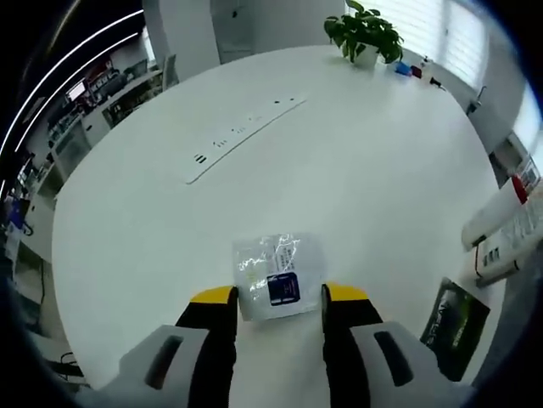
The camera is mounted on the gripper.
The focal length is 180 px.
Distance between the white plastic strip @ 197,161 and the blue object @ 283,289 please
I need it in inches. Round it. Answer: about 9 inches
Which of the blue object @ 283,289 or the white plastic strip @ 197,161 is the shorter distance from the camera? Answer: the blue object
